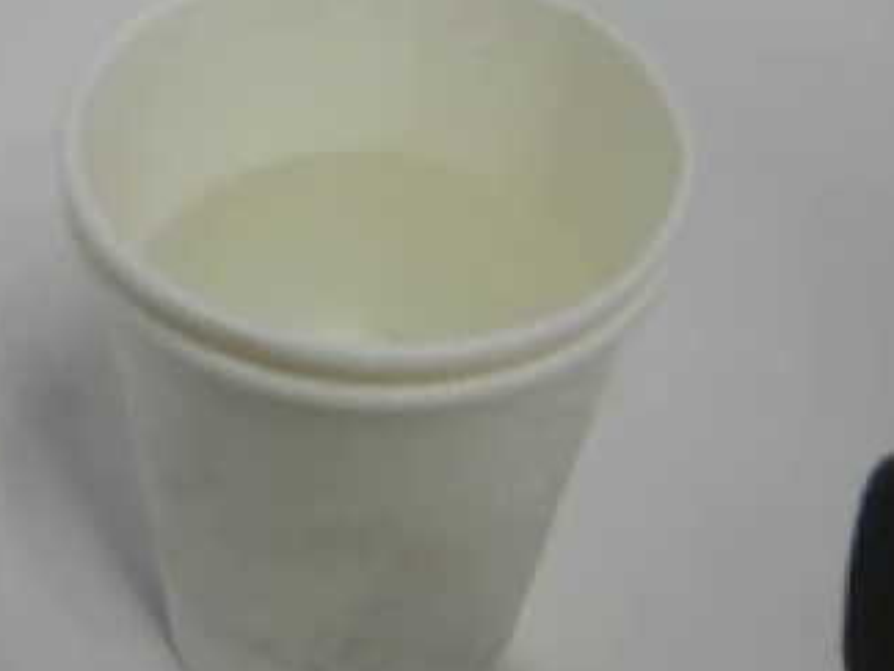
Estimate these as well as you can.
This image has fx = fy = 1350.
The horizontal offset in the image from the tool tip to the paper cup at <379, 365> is 0.4 cm to the left.
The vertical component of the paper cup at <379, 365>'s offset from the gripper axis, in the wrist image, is 1.4 cm up.
